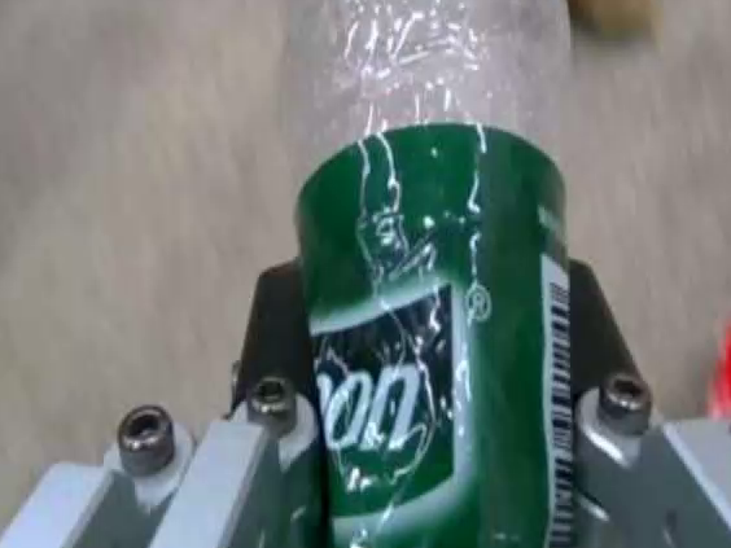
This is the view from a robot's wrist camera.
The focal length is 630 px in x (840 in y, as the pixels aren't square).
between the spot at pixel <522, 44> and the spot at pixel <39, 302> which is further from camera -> the spot at pixel <39, 302>
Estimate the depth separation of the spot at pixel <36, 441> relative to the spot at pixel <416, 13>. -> 6.4 inches
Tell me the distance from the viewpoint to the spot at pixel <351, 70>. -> 4.2 inches
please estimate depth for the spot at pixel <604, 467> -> 3.5 inches
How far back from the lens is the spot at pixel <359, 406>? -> 3.6 inches
